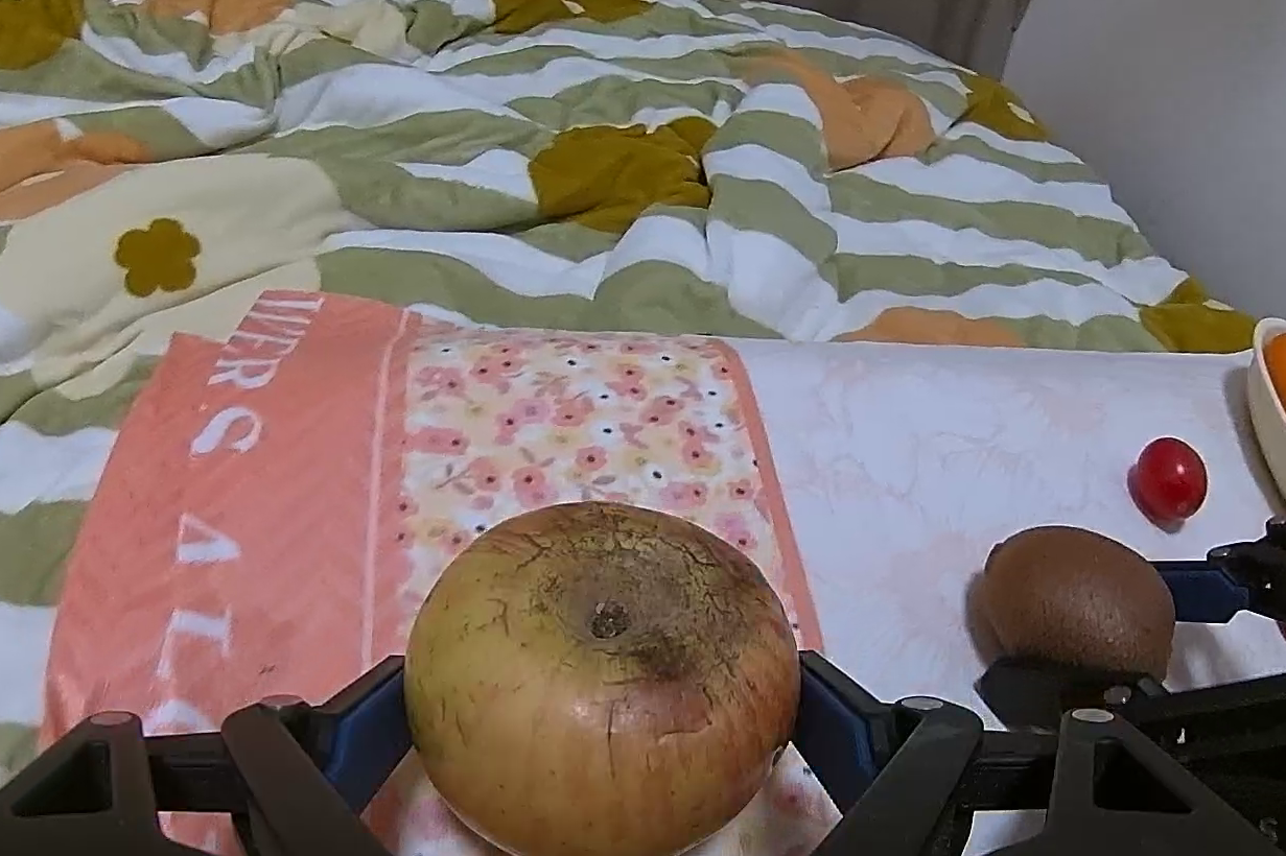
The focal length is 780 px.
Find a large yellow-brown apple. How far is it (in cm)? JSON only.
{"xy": [603, 689], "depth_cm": 11.2}
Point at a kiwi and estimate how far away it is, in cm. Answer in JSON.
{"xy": [1081, 611], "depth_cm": 17.4}
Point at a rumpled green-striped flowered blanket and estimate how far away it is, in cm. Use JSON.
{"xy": [397, 110], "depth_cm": 64.1}
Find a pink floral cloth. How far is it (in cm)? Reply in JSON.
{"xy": [261, 517], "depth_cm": 18.8}
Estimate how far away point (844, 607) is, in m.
0.21
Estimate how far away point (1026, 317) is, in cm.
55.5
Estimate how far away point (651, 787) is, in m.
0.11
